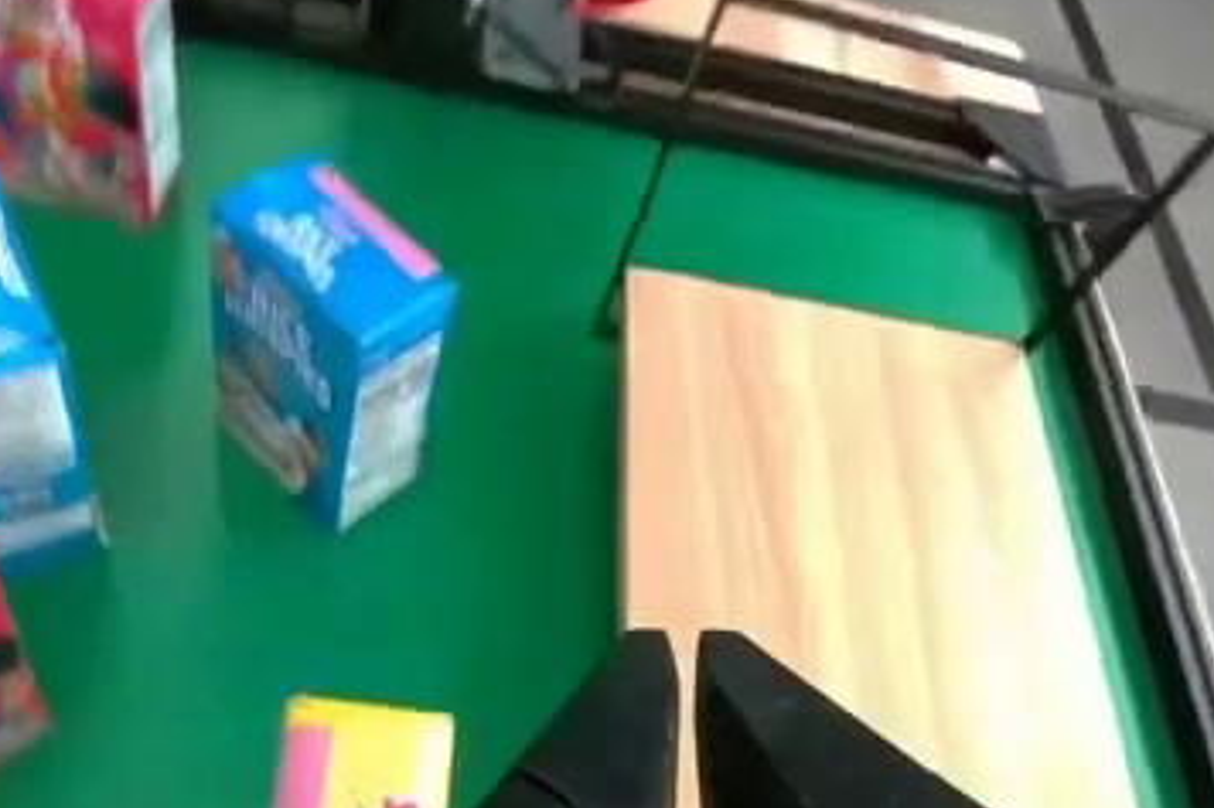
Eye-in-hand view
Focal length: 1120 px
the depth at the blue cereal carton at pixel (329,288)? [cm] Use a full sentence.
Relative to the camera, the blue cereal carton at pixel (329,288) sits at a depth of 33.7 cm.
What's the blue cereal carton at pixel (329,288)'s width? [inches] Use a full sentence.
A grasp on the blue cereal carton at pixel (329,288) requires a jaw opening of about 4.1 in.
